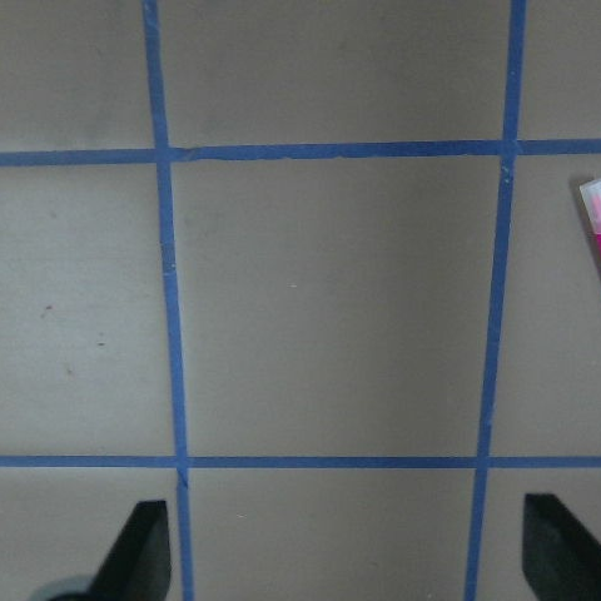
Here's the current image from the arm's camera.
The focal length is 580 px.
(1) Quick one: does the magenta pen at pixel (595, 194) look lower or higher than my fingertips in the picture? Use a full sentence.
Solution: The magenta pen at pixel (595, 194) is higher in the picture.
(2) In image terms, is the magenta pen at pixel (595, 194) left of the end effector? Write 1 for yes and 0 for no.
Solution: 0
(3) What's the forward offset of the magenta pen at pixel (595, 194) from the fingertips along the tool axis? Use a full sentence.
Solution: Depth-wise, along the approach, the magenta pen at pixel (595, 194) lies in front of the fingers by 10 inches.
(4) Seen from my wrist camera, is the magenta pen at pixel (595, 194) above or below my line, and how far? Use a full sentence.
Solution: In the tool frame, the up-or-down offset from the tool line to the magenta pen at pixel (595, 194) is 4 inches up.
